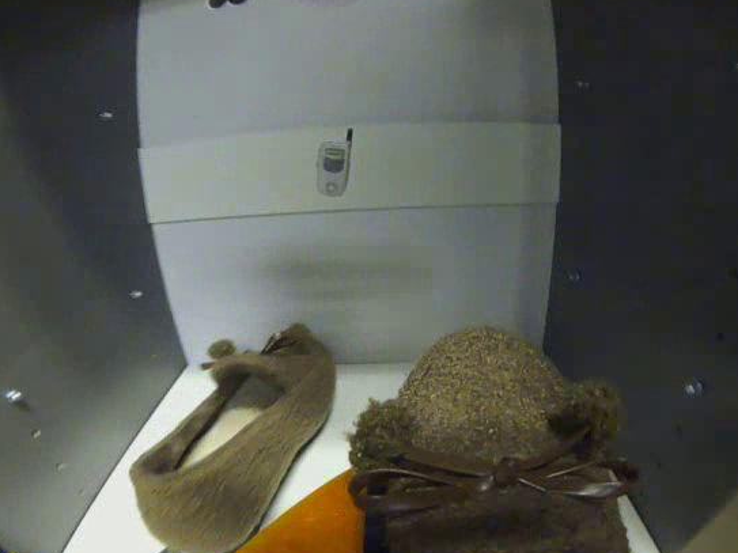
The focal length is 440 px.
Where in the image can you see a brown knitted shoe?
[241,449]

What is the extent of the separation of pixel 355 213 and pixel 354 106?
0.10 m

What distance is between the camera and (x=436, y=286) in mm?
371

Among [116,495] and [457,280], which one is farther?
[457,280]

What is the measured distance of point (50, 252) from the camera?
0.778 feet

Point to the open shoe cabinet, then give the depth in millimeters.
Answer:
(348, 271), 371 millimeters

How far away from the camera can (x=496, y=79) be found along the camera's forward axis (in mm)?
304

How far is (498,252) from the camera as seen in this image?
0.36 meters

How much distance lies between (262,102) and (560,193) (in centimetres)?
25.1

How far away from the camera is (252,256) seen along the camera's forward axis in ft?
1.22

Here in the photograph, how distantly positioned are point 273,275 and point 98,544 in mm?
282

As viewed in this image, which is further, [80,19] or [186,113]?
[186,113]

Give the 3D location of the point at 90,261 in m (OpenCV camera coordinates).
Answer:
(-0.203, -0.012, 0.280)

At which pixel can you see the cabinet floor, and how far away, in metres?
[109, 549], 0.180 metres

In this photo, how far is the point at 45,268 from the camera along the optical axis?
0.23 meters

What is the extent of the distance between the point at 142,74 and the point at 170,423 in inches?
13.26

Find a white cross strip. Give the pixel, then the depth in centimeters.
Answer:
[443, 170], 33.5 centimeters

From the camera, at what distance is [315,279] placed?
1.233ft

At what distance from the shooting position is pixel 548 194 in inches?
13.09

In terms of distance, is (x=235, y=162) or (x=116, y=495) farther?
(x=235, y=162)

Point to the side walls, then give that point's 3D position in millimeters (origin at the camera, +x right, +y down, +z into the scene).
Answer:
[22,218], at (-213, -40, 210)

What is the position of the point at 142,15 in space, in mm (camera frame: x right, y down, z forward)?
(-208, -264, 293)

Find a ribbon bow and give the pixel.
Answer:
(492, 473)
